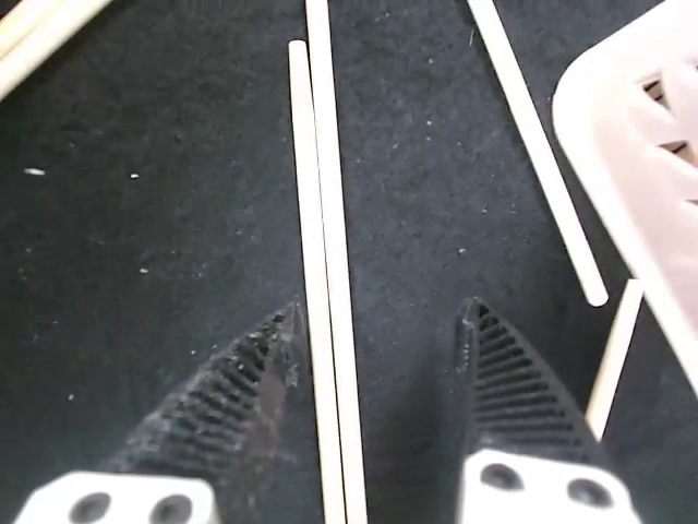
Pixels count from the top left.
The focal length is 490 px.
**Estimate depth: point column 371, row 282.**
roughly 13.8 centimetres

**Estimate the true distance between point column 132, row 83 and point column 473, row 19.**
roughly 9.2 centimetres

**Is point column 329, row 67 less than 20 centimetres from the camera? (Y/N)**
Y

